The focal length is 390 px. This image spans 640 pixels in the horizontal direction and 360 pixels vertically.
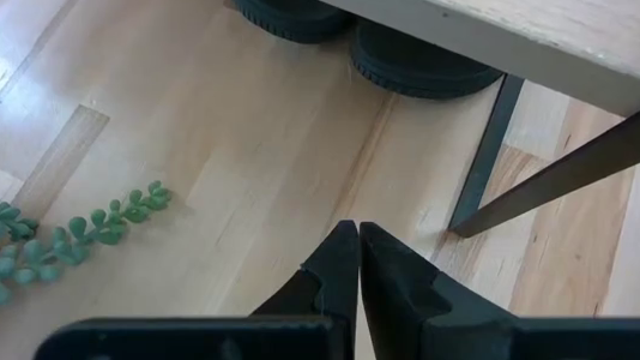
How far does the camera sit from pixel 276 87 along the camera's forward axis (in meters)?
0.235

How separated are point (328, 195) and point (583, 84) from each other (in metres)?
0.149

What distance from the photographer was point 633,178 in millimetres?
223

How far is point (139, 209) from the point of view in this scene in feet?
0.671

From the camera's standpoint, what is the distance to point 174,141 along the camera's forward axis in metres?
0.222

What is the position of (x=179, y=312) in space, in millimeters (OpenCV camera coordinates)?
(-70, 65, 193)

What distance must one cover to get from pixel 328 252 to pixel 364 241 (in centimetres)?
1.2

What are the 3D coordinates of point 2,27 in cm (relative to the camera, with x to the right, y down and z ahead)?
(-20.1, -9.7, 24.2)

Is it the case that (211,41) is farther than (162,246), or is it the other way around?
(211,41)

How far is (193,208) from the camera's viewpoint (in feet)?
0.689

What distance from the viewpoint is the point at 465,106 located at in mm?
235

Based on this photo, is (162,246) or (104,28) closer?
(162,246)

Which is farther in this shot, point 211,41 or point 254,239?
point 211,41

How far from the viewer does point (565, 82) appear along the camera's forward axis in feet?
0.253

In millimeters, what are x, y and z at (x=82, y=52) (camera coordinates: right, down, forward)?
(-148, -79, 238)

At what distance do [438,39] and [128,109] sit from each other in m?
0.200

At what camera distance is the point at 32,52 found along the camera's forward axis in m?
0.237

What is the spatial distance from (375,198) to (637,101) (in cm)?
14.7

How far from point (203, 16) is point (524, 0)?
223mm

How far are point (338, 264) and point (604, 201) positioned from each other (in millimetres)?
212

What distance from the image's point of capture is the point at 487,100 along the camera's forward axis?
23.7 centimetres
